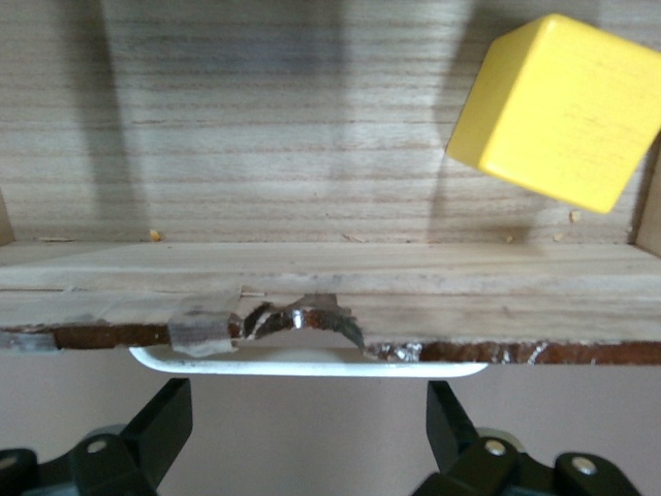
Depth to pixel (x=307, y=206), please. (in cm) Approximately 18.7 cm.
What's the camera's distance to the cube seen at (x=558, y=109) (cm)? Approximately 12.4 cm.
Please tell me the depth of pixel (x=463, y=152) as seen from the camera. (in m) Approximately 0.150 m.
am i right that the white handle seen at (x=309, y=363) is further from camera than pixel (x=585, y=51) Yep.
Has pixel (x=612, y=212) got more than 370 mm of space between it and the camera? Nope.
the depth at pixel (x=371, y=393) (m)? Approximately 0.349 m.
